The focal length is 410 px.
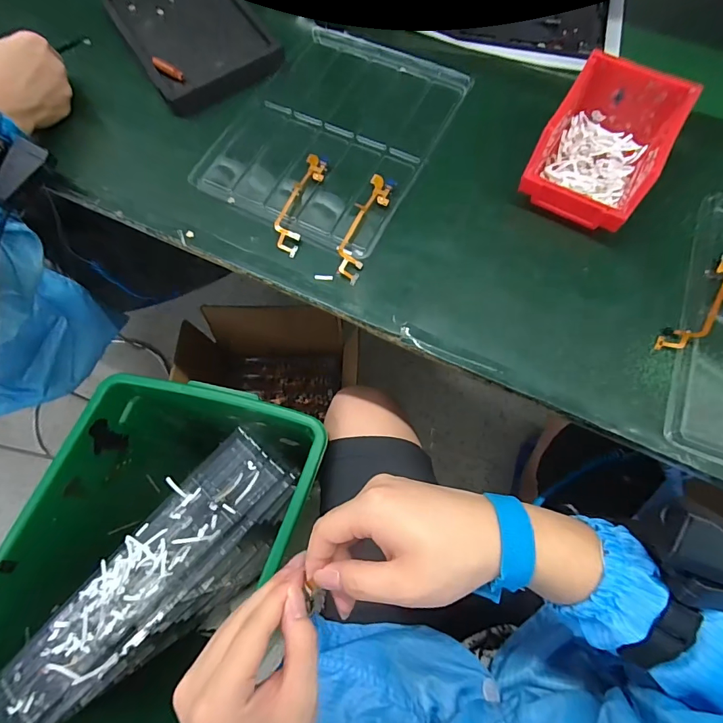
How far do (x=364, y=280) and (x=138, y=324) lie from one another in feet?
3.49

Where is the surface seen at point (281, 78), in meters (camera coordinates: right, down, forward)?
(-0.101, -0.359, 0.525)

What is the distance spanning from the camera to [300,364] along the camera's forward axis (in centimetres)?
101.2

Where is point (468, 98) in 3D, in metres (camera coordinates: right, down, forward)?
(0.128, -0.313, 0.492)

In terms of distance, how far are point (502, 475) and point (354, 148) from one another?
0.88 metres

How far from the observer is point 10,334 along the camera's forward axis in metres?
0.50

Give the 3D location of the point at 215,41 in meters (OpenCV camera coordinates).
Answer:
(-0.195, -0.426, 0.551)

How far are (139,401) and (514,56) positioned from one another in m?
0.68

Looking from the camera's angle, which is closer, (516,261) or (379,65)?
(516,261)

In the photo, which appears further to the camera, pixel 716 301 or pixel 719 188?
pixel 719 188

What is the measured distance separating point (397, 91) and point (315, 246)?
0.25 metres

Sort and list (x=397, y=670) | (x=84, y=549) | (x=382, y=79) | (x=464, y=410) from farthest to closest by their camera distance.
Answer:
(x=464, y=410)
(x=84, y=549)
(x=382, y=79)
(x=397, y=670)

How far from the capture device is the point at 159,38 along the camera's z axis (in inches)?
21.91

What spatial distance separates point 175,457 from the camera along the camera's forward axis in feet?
2.27

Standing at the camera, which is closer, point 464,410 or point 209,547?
point 209,547

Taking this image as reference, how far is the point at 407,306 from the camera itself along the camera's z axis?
403mm

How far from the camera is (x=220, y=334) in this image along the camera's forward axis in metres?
0.98

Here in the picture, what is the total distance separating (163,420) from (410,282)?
46.0 centimetres

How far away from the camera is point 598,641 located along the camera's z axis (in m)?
0.24

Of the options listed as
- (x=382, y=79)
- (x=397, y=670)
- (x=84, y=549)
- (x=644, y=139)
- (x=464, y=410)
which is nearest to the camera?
(x=397, y=670)

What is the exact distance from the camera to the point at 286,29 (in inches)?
21.49

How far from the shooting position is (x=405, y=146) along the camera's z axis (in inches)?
18.63

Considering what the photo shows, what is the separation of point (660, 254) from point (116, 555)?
69.5 centimetres
